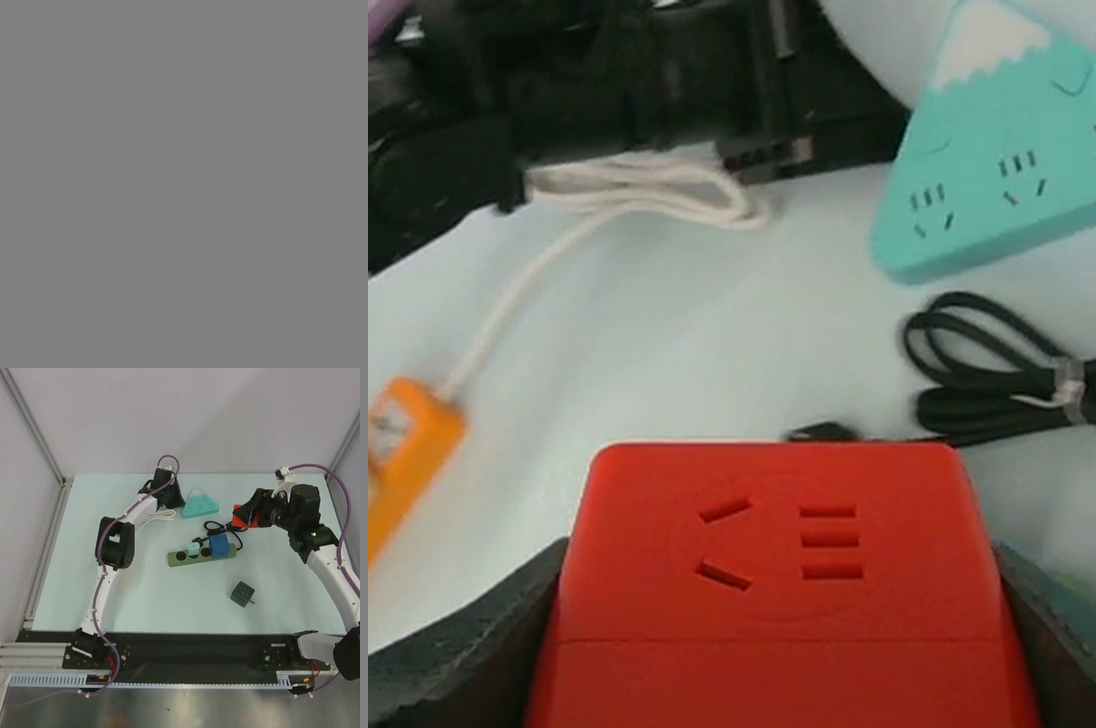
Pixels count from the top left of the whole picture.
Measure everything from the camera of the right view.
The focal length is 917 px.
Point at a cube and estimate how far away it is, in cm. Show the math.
Location: (789, 647)
Edges: (527, 718), (1038, 718)
Apparent size = 1038 - 527 = 511 px
Real size ≈ 5.7 cm
Depth = focal length * real size / apparent size = 917 * 5.7 / 511 = 10.2 cm
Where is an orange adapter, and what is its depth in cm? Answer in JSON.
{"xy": [392, 505], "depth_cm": 54.7}
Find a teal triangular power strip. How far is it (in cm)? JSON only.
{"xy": [1045, 164], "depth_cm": 38.9}
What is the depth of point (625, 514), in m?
0.128
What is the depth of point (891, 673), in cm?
10.7
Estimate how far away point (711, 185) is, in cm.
49.9
